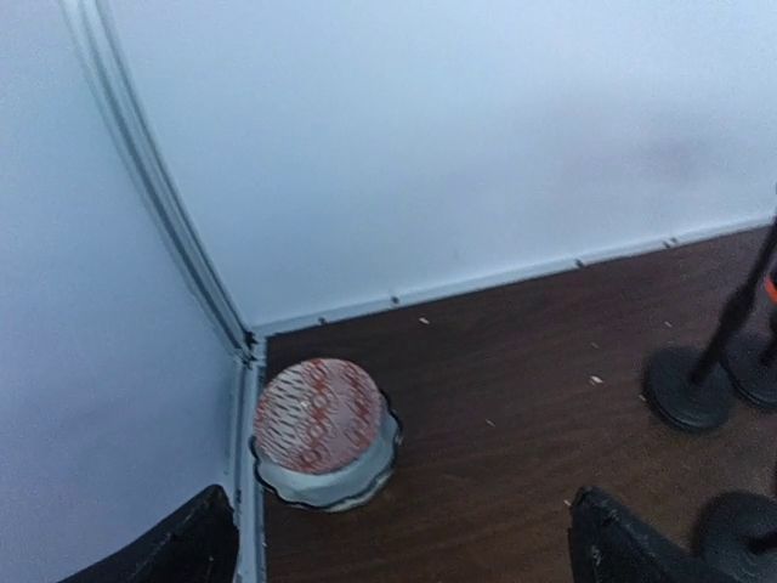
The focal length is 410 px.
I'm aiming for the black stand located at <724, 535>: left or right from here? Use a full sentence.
Aligning the TCP with the black stand located at <724, 535> requires a shift to the right.
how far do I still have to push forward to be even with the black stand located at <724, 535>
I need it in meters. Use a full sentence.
The gripper's remaining advance to be level with the black stand located at <724, 535> is 0.075 metres.
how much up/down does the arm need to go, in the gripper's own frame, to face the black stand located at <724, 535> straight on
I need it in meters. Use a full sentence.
Viewed through the wrist-mounted camera, the black stand located at <724, 535> is displaced vertically from the gripper's boresight by 0.194 metres down.
